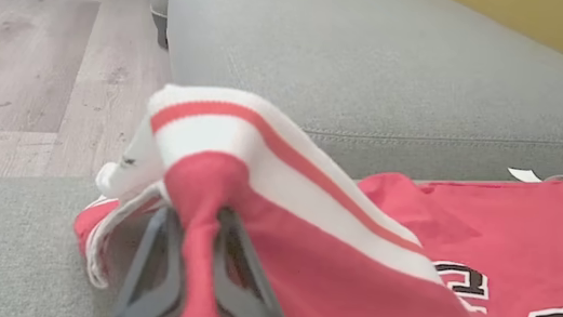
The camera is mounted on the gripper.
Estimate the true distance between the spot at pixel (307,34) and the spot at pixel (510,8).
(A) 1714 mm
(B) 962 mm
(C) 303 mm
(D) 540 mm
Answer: D
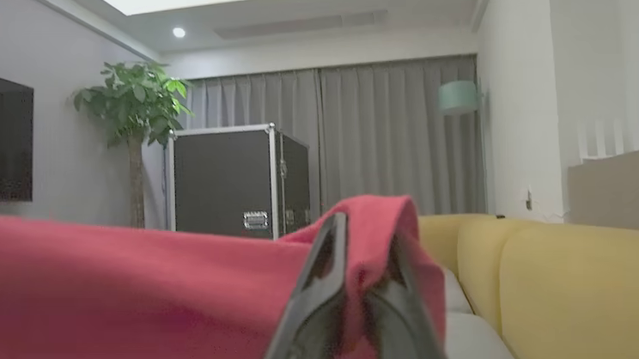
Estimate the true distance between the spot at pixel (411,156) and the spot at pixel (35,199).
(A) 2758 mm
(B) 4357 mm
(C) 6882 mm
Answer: A
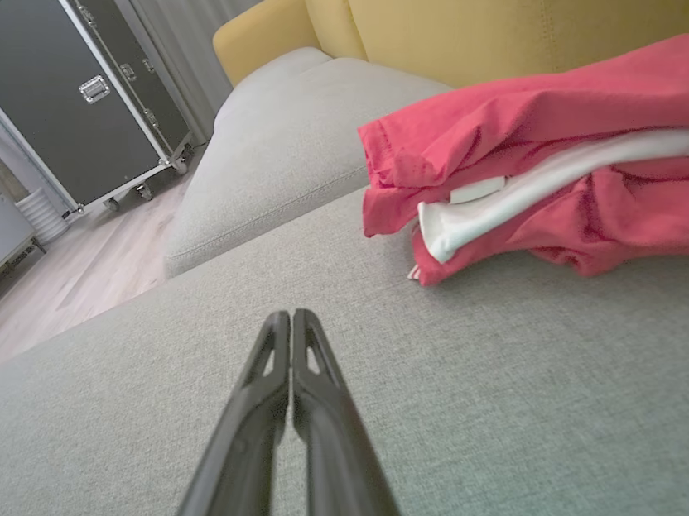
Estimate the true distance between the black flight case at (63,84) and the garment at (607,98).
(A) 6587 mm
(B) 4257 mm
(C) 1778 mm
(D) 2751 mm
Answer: D
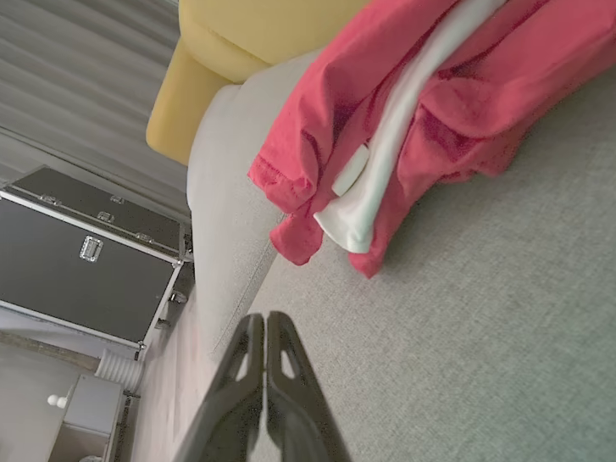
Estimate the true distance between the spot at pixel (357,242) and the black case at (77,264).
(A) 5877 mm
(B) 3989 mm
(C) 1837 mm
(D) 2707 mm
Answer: D
